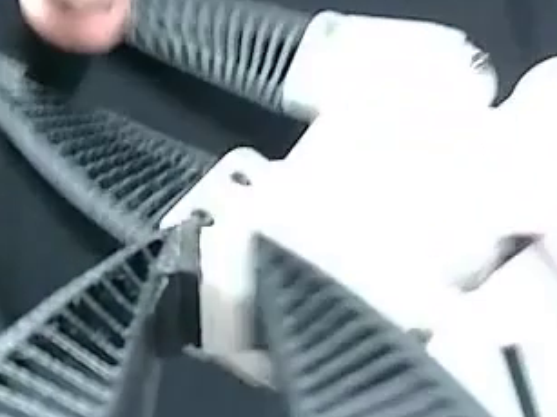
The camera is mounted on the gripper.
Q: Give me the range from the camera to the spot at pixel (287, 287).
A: 11.4 centimetres
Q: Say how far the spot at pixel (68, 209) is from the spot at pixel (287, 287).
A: 17.7 centimetres
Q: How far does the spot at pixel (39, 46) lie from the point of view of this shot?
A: 28.7 centimetres
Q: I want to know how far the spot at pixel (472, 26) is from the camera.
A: 36.9 centimetres
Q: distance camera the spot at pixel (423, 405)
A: 9.1 centimetres
